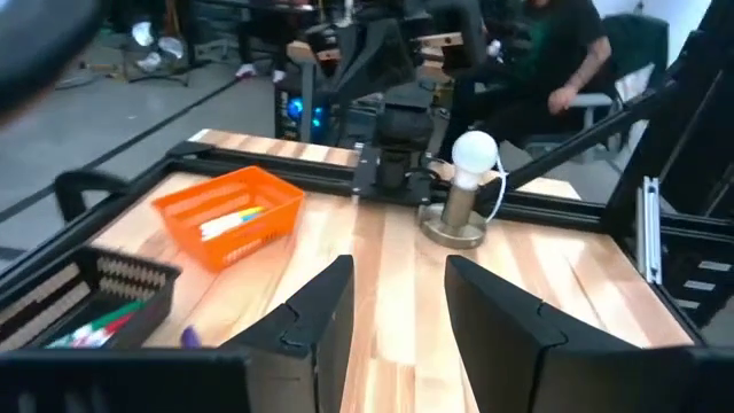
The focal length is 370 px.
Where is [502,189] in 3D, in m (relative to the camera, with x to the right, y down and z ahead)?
(0.201, -0.030, 0.559)

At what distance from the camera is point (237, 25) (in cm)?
410.1

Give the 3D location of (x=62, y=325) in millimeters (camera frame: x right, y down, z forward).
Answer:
(-285, 107, 341)

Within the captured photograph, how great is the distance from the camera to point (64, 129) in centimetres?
265.7

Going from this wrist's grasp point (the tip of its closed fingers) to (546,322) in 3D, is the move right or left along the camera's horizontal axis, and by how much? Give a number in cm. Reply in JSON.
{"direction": "right", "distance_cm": 2.2}

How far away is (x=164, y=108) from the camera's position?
10.492 ft

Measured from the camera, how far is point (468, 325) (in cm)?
8.9

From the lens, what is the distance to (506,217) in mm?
597

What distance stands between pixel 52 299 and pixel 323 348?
397mm

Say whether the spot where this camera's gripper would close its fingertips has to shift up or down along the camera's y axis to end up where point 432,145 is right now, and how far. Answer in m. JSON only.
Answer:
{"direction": "up", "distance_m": 0.117}

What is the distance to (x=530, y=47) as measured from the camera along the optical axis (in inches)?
62.12

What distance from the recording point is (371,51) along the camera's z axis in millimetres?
319

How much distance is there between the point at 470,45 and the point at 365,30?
9.9cm

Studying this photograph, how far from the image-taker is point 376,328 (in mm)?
385

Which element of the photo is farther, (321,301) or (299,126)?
(299,126)

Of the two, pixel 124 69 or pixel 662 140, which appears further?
pixel 124 69

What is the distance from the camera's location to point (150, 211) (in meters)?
0.51

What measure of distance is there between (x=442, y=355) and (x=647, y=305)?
0.965ft

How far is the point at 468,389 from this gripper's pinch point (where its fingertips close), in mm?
281

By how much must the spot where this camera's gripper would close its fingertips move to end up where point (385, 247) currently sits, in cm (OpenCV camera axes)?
(1.2, 3.1, 39.6)

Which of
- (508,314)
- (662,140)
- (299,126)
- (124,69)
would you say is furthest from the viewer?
(124,69)

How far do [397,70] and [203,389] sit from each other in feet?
1.10

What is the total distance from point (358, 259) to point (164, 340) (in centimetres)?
22.8

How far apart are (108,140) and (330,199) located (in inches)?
106.13

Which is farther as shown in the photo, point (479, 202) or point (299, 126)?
point (299, 126)

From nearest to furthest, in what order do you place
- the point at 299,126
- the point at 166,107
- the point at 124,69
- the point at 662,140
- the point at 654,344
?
the point at 654,344 → the point at 662,140 → the point at 299,126 → the point at 166,107 → the point at 124,69

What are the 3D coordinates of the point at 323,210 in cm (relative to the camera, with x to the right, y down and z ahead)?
(-6.9, 0.1, 56.3)
